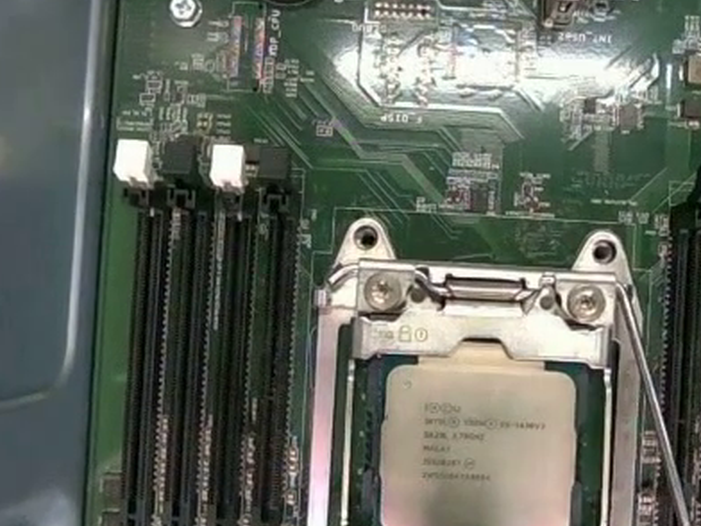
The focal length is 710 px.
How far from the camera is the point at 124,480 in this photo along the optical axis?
6.63 inches

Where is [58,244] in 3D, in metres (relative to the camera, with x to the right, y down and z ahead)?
(-0.063, -0.004, 0.161)

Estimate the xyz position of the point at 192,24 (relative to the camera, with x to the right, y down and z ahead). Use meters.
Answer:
(-0.038, -0.057, 0.176)

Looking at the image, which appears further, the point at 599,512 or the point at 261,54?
the point at 261,54

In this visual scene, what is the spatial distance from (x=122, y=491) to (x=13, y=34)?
10.1 cm

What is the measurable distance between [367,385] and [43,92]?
0.093 metres

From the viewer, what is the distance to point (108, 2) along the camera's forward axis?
176mm

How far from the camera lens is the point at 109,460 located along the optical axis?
0.169 m

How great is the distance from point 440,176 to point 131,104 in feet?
0.250

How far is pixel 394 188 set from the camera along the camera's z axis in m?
0.170

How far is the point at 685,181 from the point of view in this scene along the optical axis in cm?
16.4

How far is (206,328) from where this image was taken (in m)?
0.170

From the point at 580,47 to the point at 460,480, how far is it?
106 millimetres

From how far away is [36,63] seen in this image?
5.91 inches

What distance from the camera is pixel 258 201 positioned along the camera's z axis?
164 mm

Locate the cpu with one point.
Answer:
(481, 446)

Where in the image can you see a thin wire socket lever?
(675, 485)

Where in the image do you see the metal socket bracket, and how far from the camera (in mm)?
[354,451], 163 mm
